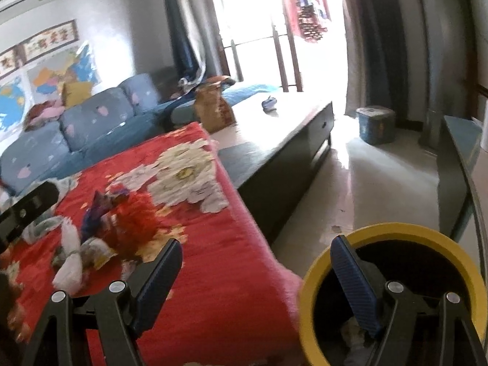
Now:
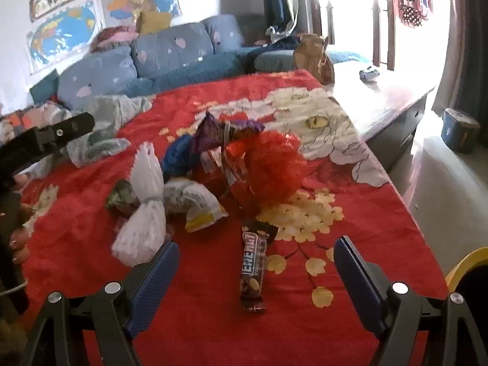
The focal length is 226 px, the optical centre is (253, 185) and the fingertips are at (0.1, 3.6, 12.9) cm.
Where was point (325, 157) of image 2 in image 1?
[185, 200]
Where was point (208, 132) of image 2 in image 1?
[100, 203]
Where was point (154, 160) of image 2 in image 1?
[72, 228]
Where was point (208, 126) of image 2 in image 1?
[100, 198]
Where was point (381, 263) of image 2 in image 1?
[207, 266]
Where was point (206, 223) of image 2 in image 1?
[104, 261]
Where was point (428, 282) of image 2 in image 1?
[245, 272]
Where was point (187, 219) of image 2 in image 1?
[94, 261]
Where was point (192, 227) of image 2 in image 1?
[97, 266]
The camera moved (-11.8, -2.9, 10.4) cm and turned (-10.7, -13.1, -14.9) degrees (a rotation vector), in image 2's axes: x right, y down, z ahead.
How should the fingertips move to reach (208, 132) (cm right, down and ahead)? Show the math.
Same point in image 1: (100, 203)
Lens distortion: too large to triangulate
Estimated depth ~ 24.2 cm
Right of the camera ~ -5.0 cm
Down from the camera ~ -5.8 cm
Offset = (right, down, depth) - fingertips = (-5.0, -5.8, 24.2) - (0.1, 3.6, 12.9) = (-5.1, -9.4, 11.3) cm
Between the fingers? no
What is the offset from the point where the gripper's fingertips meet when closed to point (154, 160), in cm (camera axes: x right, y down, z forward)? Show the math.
Same point in image 1: (72, 228)
Lens distortion: too large to triangulate
Estimated depth ~ 22.6 cm
Right of the camera ~ -10.8 cm
Down from the camera ~ -2.7 cm
Offset = (right, down, depth) - fingertips = (-10.8, -2.7, 22.6) - (0.1, 3.6, 12.9) = (-10.9, -6.3, 9.7) cm
Between the fingers? no
